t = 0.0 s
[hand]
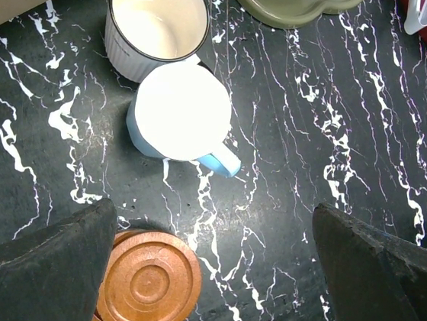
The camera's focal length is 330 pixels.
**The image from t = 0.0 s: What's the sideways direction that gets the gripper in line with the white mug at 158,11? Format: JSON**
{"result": "left"}

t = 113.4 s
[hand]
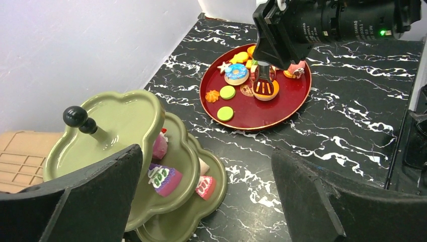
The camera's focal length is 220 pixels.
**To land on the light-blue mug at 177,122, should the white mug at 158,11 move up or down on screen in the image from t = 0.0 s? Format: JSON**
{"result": "down"}

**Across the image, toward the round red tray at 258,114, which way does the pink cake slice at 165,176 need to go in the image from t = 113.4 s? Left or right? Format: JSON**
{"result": "right"}

